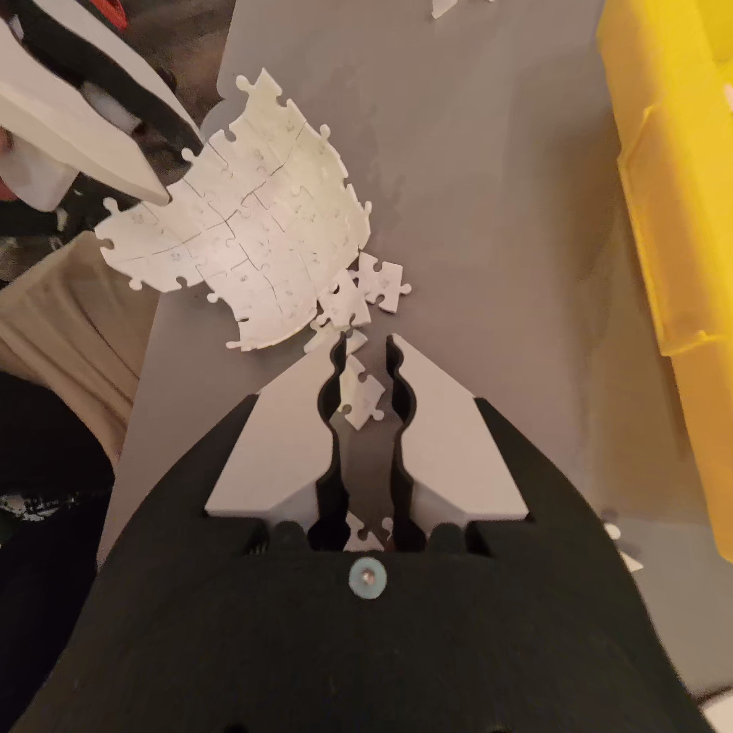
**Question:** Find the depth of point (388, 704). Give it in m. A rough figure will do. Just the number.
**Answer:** 0.04

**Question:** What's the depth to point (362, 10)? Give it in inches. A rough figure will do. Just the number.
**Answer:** 9

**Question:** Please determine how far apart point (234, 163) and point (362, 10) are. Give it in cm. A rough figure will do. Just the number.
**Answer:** 18

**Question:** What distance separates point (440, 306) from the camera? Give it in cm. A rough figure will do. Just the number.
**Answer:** 16

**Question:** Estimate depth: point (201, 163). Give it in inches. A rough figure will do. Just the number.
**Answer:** 7

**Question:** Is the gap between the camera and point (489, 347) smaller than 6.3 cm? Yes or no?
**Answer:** no

